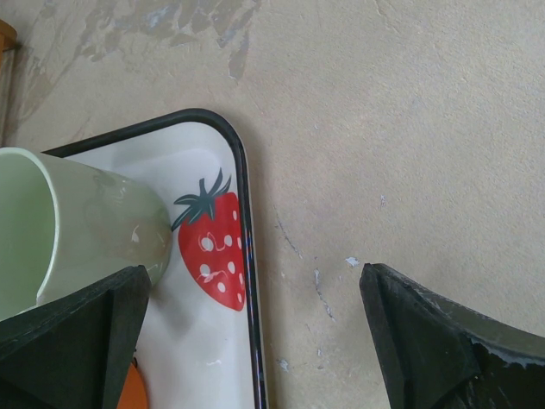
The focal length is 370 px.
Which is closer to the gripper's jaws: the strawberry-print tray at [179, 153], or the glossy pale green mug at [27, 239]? the strawberry-print tray
